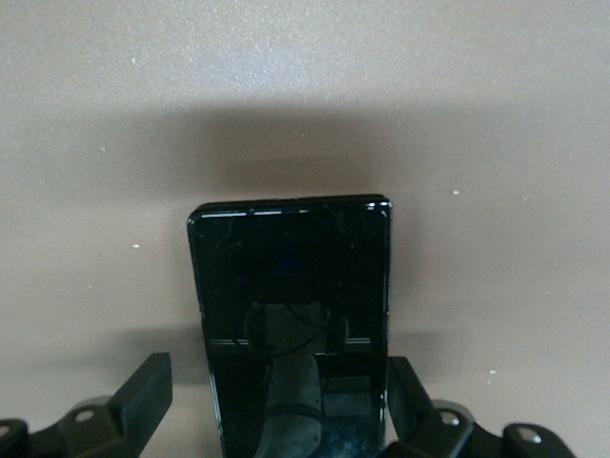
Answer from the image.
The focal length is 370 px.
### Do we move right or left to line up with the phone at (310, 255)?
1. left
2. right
2. right

